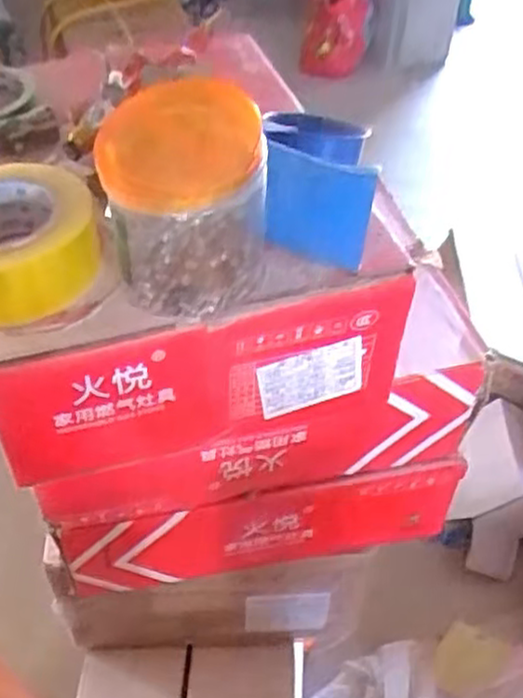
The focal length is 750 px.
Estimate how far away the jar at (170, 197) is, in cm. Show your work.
Opposite edges: (182, 76), (182, 318)
Actual size: about 15.6 cm
Apparent size = 318 - 76 = 242 px
Distance = focal length * actual size / apparent size = 750 * 15.6 / 242 = 48.3 cm
